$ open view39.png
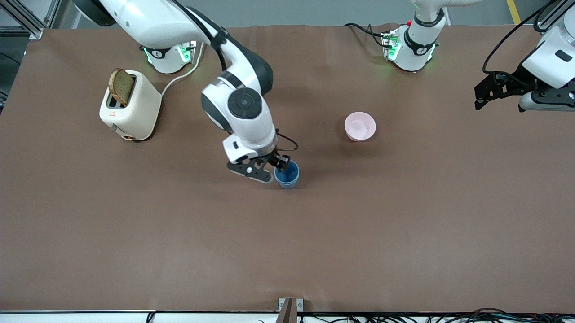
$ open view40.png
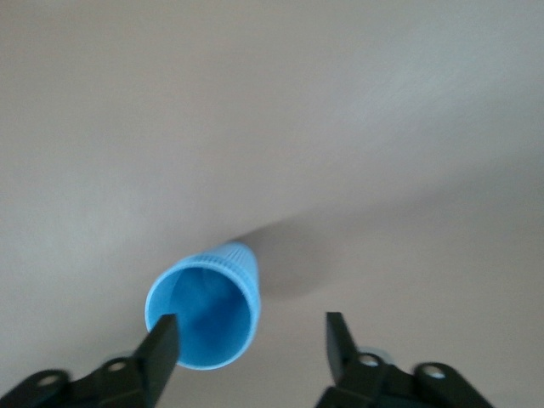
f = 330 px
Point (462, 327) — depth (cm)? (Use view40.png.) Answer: Roughly 35.6cm
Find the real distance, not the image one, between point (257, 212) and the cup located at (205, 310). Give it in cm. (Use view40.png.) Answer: Roughly 11.3cm
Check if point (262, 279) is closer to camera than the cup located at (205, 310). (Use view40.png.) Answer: No
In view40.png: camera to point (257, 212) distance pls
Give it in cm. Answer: Roughly 35.6cm
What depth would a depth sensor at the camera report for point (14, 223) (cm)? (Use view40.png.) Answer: Roughly 37.8cm
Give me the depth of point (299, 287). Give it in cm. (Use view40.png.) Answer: Roughly 36.4cm
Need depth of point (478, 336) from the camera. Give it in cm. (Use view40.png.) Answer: Roughly 35.6cm
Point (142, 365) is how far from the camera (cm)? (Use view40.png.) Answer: Roughly 11.5cm
